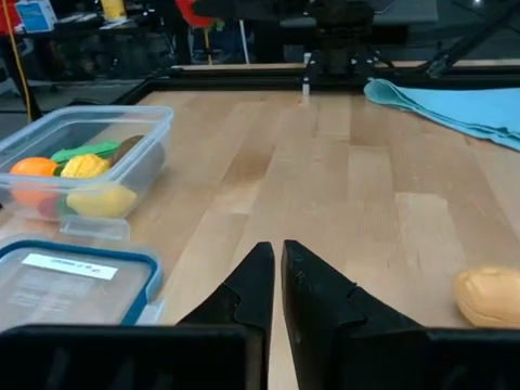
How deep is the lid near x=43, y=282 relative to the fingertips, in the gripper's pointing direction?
Approximately 156 mm.
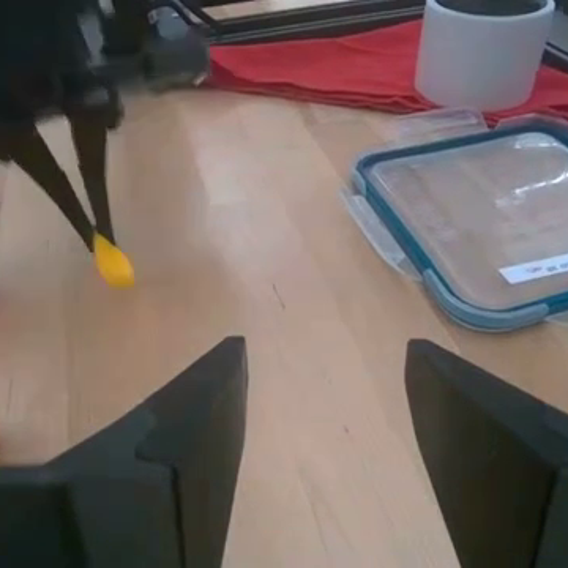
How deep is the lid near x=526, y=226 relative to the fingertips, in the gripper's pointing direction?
Approximately 208 mm.
